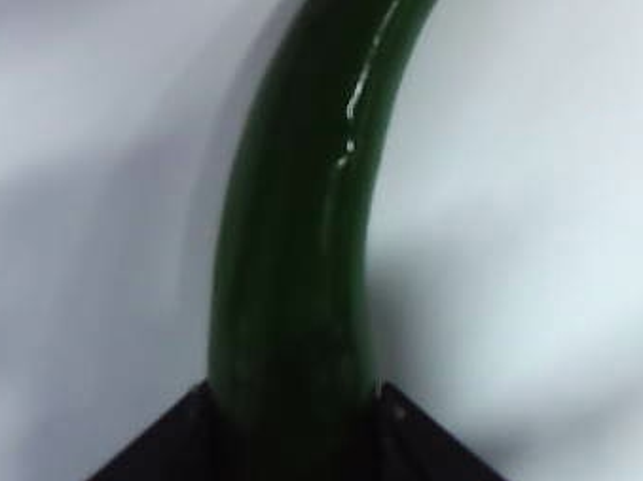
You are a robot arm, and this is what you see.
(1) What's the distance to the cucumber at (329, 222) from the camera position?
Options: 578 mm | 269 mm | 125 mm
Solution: 125 mm
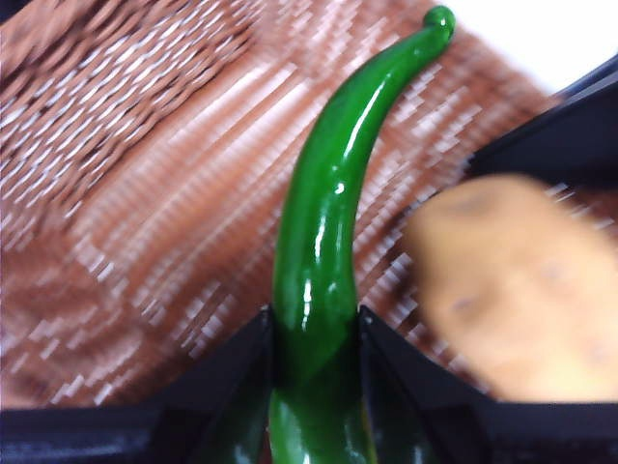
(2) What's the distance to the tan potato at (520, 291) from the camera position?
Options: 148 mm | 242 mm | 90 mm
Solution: 148 mm
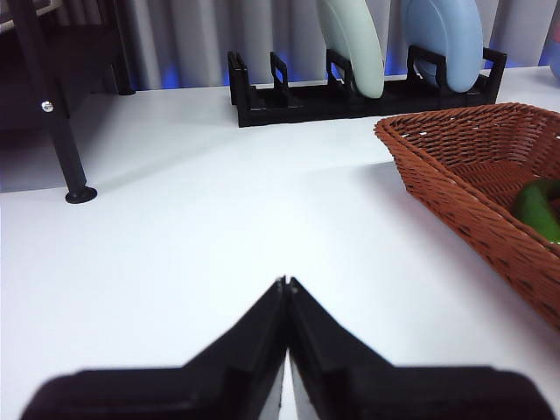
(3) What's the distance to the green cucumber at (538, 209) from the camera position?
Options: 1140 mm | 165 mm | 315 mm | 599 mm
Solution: 315 mm
